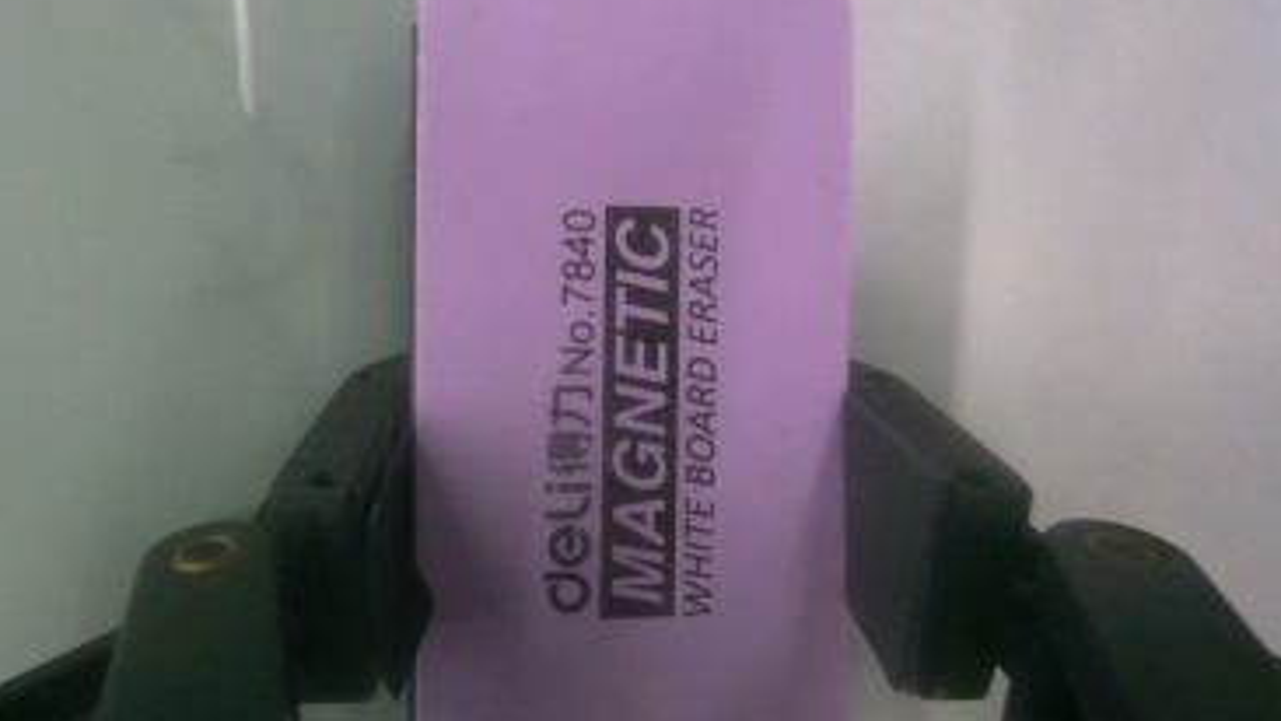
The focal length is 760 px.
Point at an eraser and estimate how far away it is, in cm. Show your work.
Pixel: (638, 64)
Edges: (414, 364), (845, 364)
Size in the image = 845 − 414 = 431 px
Real size ≈ 4.6 cm
Depth = focal length × real size ÷ size in the image = 760 × 4.6 ÷ 431 = 8.1 cm
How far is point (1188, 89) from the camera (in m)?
0.138
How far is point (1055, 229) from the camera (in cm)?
13.9
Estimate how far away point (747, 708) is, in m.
0.080
